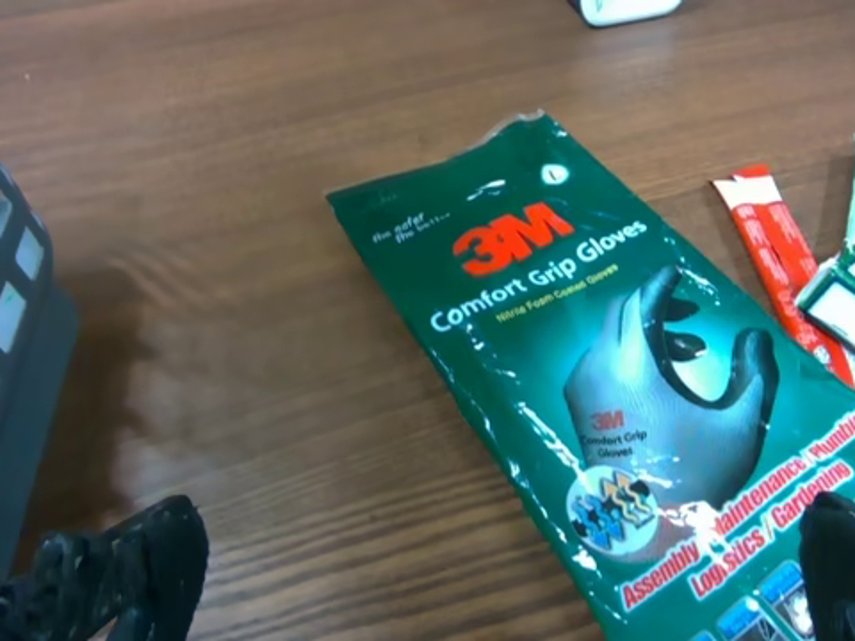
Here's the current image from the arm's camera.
(1) tool tip to the packet located at 668,426, distance please
[inches] Leave out the unit.
Solution: 5.4
